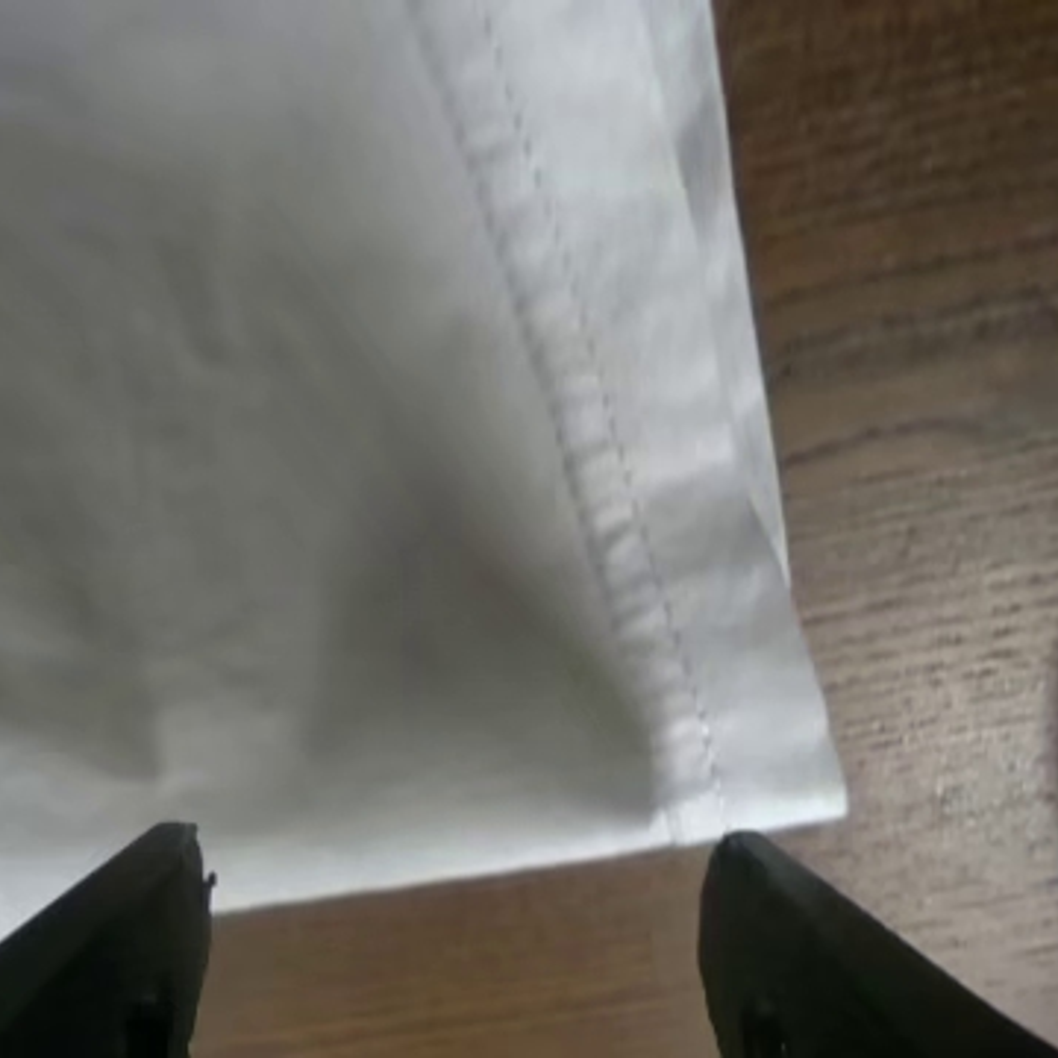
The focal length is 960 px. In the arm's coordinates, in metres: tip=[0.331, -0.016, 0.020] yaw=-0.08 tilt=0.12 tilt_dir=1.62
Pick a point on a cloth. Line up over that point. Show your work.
Cloth: pixel (151, 456)
Spot straight below the gripper: (456, 722)
Error right in the picture ~ -0.037 m
Error up in the picture ~ 0.035 m
Picture right, in the arm's axes = (cos(yaw), sin(yaw)) = (cos(-0.08), sin(-0.08)) = (0.997, -0.080)
Picture up, in the arm's axes = (-sin(yaw), cos(yaw)) = (0.080, 0.997)
Move = error right * picture right + error up * picture up = -0.037 * (0.997, -0.080) + 0.035 * (0.080, 0.997) = (-0.034, 0.038) m
Goal = tip + move = (0.331, -0.016) + (-0.034, 0.038) = (0.297, 0.022) m
Length of the move = sqrt((-0.034)**2 + 0.038**2) = 0.051 m
Already lined up (within 0.02 m)? 0.051 >= 0.02, so no
